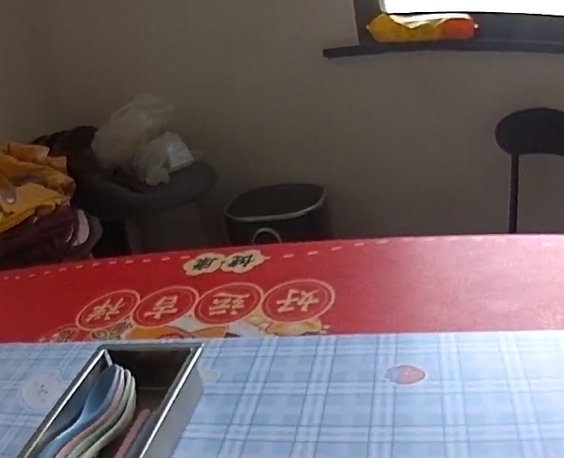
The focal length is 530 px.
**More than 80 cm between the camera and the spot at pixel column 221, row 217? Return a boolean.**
True

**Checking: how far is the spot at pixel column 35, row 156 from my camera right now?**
About 106.8 cm.

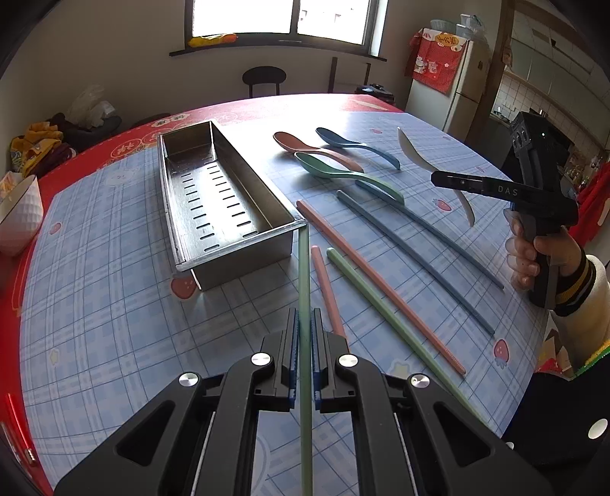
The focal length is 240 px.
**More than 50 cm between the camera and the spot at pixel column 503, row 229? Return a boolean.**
False

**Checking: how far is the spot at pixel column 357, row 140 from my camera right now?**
About 38.4 cm.

